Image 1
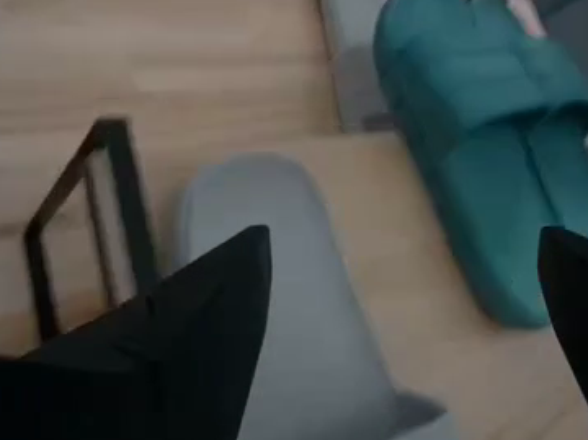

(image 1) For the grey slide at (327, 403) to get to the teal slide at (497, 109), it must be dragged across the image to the right.
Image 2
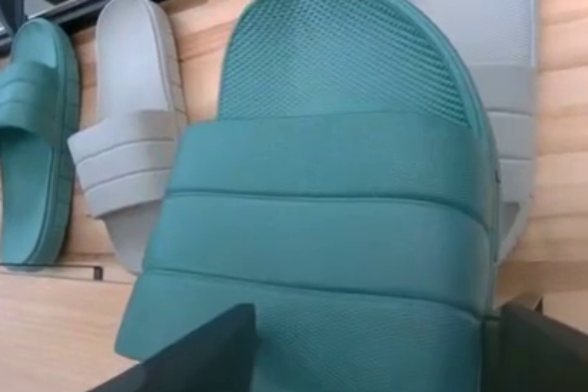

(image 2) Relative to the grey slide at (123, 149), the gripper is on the right.
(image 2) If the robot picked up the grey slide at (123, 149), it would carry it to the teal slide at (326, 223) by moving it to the right in the frame.
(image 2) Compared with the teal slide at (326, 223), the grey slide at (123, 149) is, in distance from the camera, farther.
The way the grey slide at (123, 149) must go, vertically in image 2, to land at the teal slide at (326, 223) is down.
